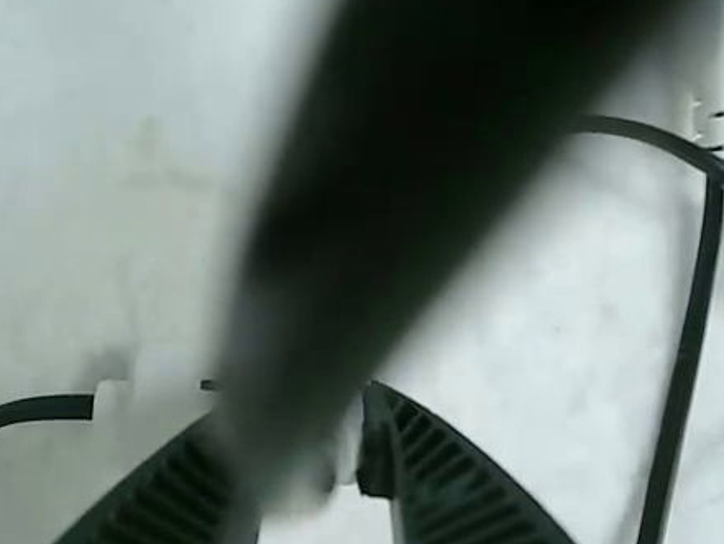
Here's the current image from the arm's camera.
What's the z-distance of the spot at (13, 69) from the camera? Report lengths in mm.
I'd say 163 millimetres.
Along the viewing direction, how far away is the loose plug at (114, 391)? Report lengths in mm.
That's 156 millimetres.
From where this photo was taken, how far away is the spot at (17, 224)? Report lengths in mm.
I'd estimate 159 millimetres.
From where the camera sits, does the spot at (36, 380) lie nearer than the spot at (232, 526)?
no
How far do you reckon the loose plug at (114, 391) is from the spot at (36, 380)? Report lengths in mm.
About 16 millimetres, straight-line.
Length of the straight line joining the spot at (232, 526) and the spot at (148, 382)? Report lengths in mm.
Looks like 67 millimetres.
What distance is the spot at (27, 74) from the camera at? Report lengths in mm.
I'd estimate 163 millimetres.
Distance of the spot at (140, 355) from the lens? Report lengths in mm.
Close to 158 millimetres.
